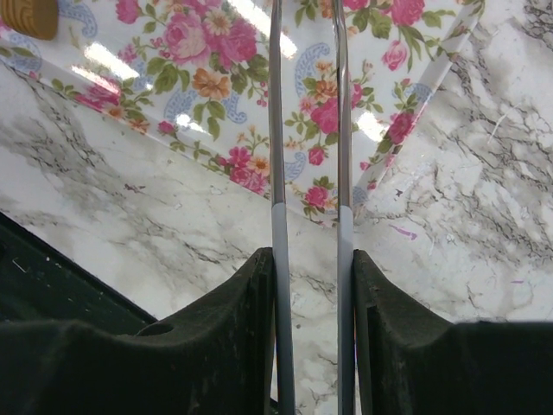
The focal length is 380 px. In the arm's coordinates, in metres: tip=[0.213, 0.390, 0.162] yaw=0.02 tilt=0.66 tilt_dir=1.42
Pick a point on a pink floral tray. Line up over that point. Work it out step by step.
Pink floral tray: at (160, 60)
Where the gripper would land: (299, 192)
Gap right in the picture ≈ -0.090 m
Gap up in the picture ≈ 0.094 m
Picture right, in the arm's axes = (cos(yaw), sin(yaw)) = (cos(0.02), sin(0.02)) = (1.000, 0.020)
Picture up, in the arm's axes = (-sin(yaw), cos(yaw)) = (-0.020, 1.000)
Move = gap right × picture right + gap up × picture up = -0.090 × (1.000, 0.020) + 0.094 × (-0.020, 1.000) = (-0.092, 0.092) m
Target = tip + move = (0.213, 0.390) + (-0.092, 0.092) = (0.121, 0.482) m
Distance to move = √((-0.092)² + 0.092²) = 0.130 m
Lined up to begin with (within 0.02 m)? 0.130 ≥ 0.02, so no
